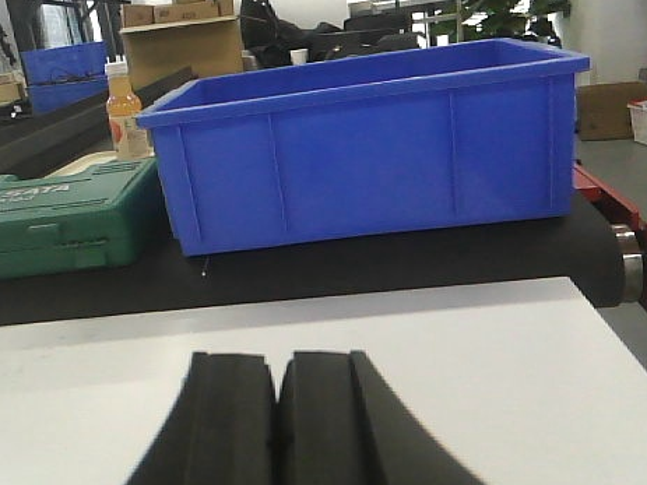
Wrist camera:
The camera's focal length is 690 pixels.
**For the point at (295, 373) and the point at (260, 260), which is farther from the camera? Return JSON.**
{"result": "point at (260, 260)"}

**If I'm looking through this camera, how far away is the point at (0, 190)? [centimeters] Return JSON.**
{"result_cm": 92.5}

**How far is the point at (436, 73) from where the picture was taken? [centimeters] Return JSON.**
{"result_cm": 104.0}

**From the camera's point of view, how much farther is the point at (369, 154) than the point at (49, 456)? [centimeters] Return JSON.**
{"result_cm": 21.6}

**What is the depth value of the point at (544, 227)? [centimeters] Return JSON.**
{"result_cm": 77.7}

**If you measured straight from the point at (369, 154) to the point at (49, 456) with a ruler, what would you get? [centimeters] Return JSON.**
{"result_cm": 43.0}

